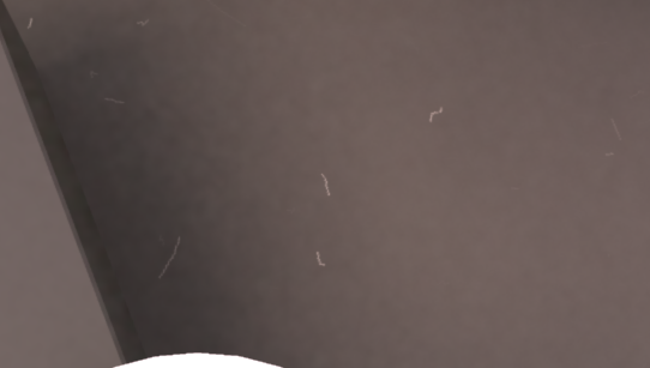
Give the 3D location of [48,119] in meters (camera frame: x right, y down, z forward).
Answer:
(-0.063, -0.015, 0.406)

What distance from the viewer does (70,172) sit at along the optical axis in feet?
1.34

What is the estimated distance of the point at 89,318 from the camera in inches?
13.02

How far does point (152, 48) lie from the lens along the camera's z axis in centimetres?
45.1

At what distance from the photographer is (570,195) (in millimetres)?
432

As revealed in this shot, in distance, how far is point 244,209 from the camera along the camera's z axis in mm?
435

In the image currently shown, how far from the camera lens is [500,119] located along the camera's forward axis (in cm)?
43.9

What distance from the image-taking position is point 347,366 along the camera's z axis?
0.42 metres

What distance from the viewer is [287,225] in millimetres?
433

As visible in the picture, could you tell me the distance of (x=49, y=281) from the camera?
33.4 cm
